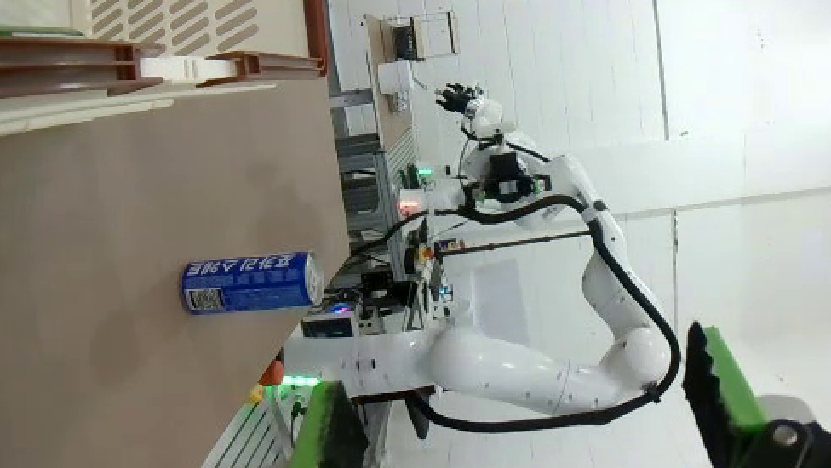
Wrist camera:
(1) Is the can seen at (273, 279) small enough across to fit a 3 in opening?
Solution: yes
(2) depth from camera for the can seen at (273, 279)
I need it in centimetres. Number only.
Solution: 54.0
